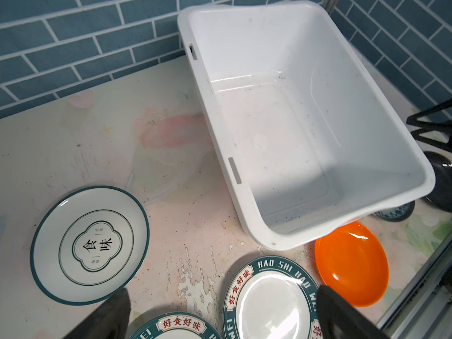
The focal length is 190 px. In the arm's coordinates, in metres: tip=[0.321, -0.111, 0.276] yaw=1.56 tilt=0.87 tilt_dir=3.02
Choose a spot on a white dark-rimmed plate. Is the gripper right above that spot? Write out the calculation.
White dark-rimmed plate: pixel (91, 238)
Spot straight below the gripper: (199, 279)
Error right in the picture ≈ -0.190 m
Error up in the picture ≈ 0.062 m
Picture right, in the arm's axes = (cos(yaw), sin(yaw)) = (cos(1.56), sin(1.56)) = (0.011, 1.000)
Picture up, in the arm's axes = (-sin(yaw), cos(yaw)) = (-1.000, 0.011)
Move = error right × picture right + error up × picture up = -0.190 × (0.011, 1.000) + 0.062 × (-1.000, 0.011) = (-0.064, -0.189) m
New position = tip + move = (0.321, -0.111) + (-0.064, -0.189) = (0.257, -0.300) m
Distance to move = √((-0.064)² + (-0.189)²) = 0.200 m
Lined up (within 0.02 m)? 0.200 ≥ 0.02, so no
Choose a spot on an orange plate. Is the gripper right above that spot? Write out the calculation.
Orange plate: pixel (349, 252)
Spot straight below the gripper: (199, 279)
Error right in the picture ≈ 0.299 m
Error up in the picture ≈ 0.043 m
Picture right, in the arm's axes = (cos(yaw), sin(yaw)) = (cos(1.56), sin(1.56)) = (0.011, 1.000)
Picture up, in the arm's axes = (-sin(yaw), cos(yaw)) = (-1.000, 0.011)
Move = error right × picture right + error up × picture up = 0.299 × (0.011, 1.000) + 0.043 × (-1.000, 0.011) = (-0.040, 0.299) m
New position = tip + move = (0.321, -0.111) + (-0.040, 0.299) = (0.281, 0.188) m
Distance to move = √((-0.040)² + 0.299²) = 0.302 m
Lined up (within 0.02 m)? 0.302 ≥ 0.02, so no
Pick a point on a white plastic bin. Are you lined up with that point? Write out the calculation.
White plastic bin: pixel (322, 158)
Spot straight below the gripper: (199, 279)
Error right in the picture ≈ 0.277 m
Error up in the picture ≈ 0.238 m
Picture right, in the arm's axes = (cos(yaw), sin(yaw)) = (cos(1.56), sin(1.56)) = (0.011, 1.000)
Picture up, in the arm's axes = (-sin(yaw), cos(yaw)) = (-1.000, 0.011)
Move = error right × picture right + error up × picture up = 0.277 × (0.011, 1.000) + 0.238 × (-1.000, 0.011) = (-0.235, 0.280) m
New position = tip + move = (0.321, -0.111) + (-0.235, 0.280) = (0.086, 0.169) m
Distance to move = √((-0.235)² + 0.280²) = 0.366 m
Lined up (within 0.02 m)? 0.366 ≥ 0.02, so no
